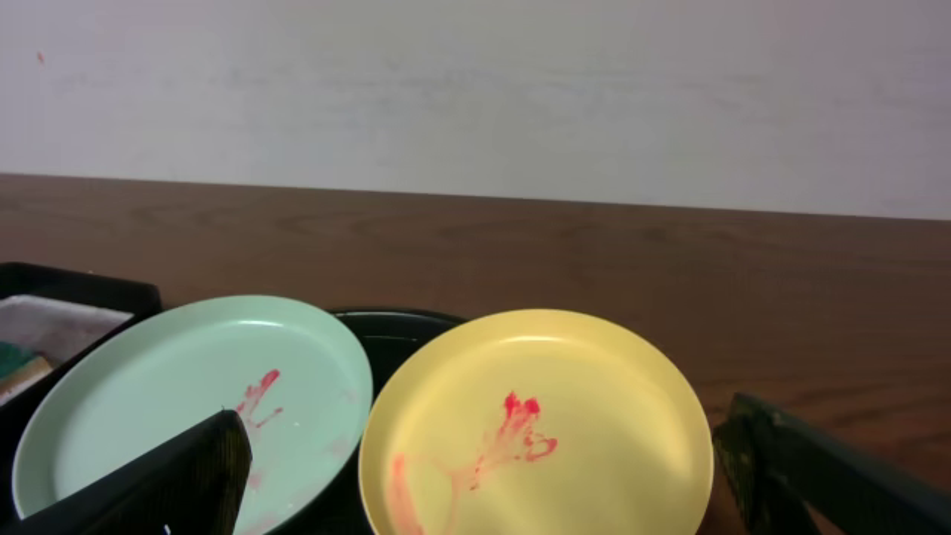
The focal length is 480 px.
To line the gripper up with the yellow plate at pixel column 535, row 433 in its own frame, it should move 4 centimetres to the right and 13 centimetres down.
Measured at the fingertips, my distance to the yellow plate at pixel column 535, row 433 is 20 centimetres.
